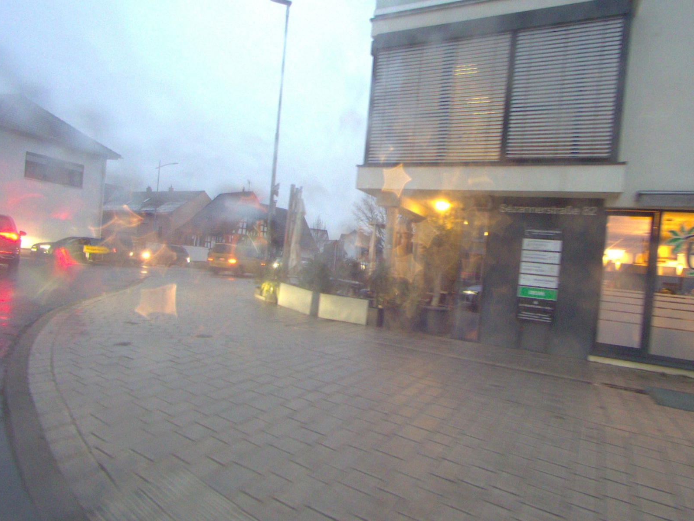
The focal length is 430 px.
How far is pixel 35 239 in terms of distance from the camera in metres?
30.2

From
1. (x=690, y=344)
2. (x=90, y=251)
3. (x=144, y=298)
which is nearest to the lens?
(x=690, y=344)

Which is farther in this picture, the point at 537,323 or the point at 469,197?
the point at 469,197

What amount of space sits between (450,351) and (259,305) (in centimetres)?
529

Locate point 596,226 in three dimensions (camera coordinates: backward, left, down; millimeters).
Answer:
(-7789, -4599, -593)

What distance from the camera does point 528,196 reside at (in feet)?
26.8

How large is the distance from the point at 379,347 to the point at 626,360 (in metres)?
4.44

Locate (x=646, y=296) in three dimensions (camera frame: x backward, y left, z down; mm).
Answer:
(-7553, -5407, 627)

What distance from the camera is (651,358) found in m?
7.43

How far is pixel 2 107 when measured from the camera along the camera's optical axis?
29.6 metres

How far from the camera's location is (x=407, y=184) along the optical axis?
8.84 metres

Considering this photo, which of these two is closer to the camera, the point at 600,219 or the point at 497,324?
the point at 600,219

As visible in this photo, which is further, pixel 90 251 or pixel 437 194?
pixel 90 251

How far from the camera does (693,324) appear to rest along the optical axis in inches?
284

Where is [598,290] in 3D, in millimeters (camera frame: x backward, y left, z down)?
(-7820, -4686, 537)

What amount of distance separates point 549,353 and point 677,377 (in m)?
2.00

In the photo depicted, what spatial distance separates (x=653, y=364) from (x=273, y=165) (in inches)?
392

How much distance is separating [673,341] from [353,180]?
6.65m

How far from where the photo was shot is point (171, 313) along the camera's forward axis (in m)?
7.91

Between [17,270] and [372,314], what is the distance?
1075cm

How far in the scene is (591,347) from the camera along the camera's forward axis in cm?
774

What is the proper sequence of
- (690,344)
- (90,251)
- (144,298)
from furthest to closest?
(90,251) → (144,298) → (690,344)

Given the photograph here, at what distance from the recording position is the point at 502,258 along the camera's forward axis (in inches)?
335
